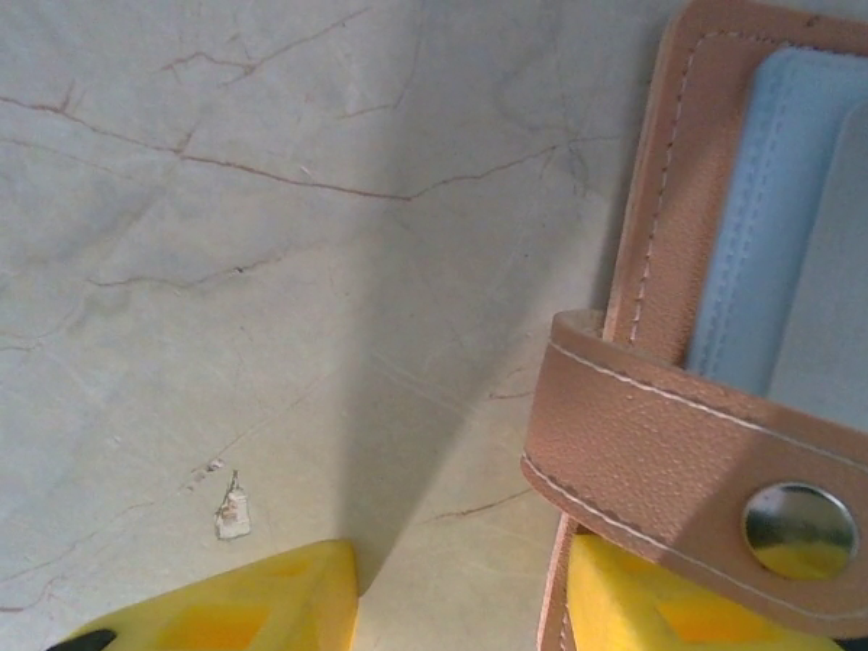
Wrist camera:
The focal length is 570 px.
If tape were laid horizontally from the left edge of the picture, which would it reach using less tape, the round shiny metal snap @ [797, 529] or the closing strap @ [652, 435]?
the closing strap
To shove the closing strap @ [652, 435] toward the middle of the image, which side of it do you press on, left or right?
right
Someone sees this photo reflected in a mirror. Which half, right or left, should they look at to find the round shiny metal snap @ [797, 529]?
left
